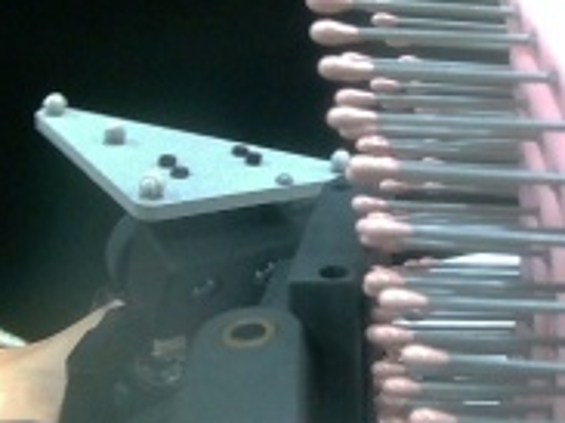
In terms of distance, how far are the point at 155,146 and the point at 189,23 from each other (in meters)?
1.098

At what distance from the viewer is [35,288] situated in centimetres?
136.1

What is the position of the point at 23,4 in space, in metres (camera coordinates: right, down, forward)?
(-0.416, -0.342, 1.193)

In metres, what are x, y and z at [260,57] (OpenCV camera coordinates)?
(-0.036, -0.292, 1.291)

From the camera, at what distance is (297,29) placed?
1284mm

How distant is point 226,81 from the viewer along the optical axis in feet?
4.254

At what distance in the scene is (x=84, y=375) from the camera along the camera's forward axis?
0.191 m

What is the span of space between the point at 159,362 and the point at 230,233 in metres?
0.039

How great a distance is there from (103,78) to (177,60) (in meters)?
0.129

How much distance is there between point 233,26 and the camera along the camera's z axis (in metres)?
1.262

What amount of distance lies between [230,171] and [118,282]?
41 mm

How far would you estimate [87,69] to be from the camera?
1.249 meters

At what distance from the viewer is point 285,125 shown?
4.421 feet

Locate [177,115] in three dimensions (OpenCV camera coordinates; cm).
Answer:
(-18.7, -17.9, 130.7)

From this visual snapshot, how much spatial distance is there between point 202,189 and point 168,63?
44.49 inches

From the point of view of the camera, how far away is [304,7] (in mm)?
1269

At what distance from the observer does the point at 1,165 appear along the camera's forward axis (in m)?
1.278
